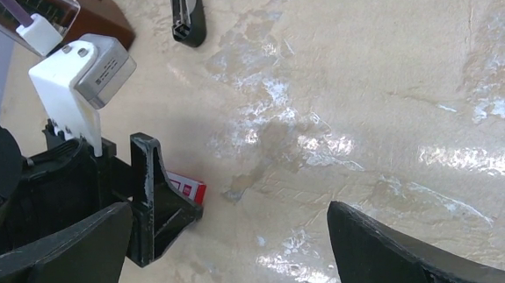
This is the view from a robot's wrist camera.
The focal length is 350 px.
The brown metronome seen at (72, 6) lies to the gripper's left.
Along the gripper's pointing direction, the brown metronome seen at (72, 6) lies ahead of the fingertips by 29 cm.
